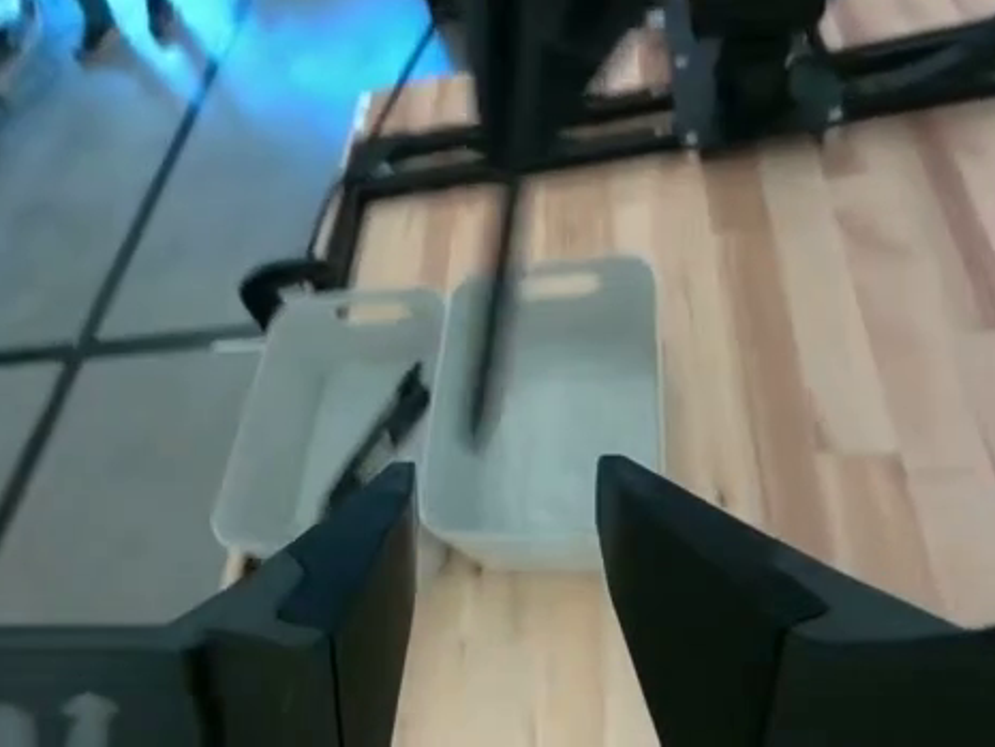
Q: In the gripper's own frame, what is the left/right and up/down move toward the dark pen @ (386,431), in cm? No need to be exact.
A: The gripper should go 5 centimeters left and 17 centimeters down.
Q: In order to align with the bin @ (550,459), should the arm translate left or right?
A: It's right for the bin @ (550,459).
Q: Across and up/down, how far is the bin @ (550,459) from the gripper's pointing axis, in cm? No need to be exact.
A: Aligning the claw with the bin @ (550,459) in the gripper's frame takes 6 centimeters right and 17 centimeters down.
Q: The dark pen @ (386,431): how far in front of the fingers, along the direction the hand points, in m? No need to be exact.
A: 0.38 meters in the pointing direction.
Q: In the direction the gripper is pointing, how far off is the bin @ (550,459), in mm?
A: Still 331 millimeters.
